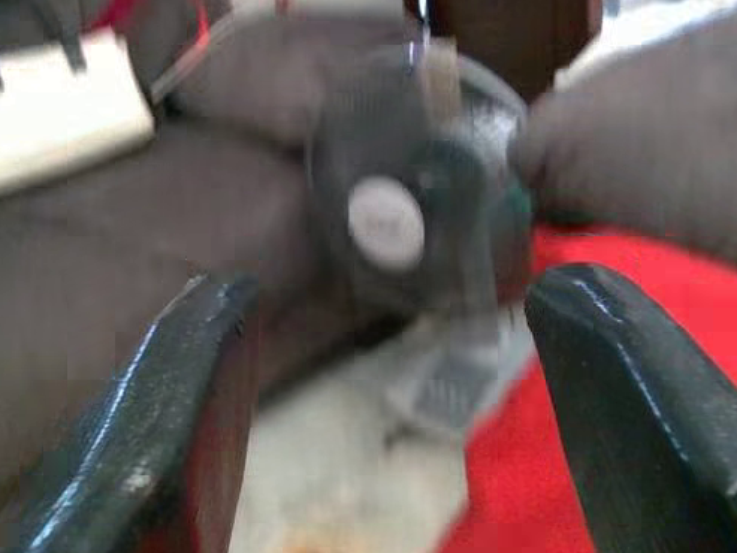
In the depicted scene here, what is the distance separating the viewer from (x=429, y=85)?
64.8 cm

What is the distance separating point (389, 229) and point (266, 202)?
0.717 ft

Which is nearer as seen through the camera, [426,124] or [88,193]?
[426,124]

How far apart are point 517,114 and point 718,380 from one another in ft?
1.984

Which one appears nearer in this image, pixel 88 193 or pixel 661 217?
pixel 661 217

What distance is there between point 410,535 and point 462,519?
1.207ft

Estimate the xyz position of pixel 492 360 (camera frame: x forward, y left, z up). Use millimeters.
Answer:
(952, -193, -131)

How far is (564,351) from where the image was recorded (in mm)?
92

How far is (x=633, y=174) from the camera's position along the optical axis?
40.8 centimetres

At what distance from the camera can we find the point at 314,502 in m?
0.888

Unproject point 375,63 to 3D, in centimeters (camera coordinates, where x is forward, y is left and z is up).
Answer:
(67.4, -0.8, 24.1)

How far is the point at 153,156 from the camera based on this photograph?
0.897m

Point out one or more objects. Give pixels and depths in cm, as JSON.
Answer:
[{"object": "black fan", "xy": [420, 217], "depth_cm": 65.6}]

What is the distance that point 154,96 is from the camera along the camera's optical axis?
109.7cm

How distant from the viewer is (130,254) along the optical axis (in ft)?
2.514

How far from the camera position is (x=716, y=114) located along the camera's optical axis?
399 mm

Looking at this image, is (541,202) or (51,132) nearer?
(541,202)

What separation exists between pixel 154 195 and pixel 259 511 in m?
0.481
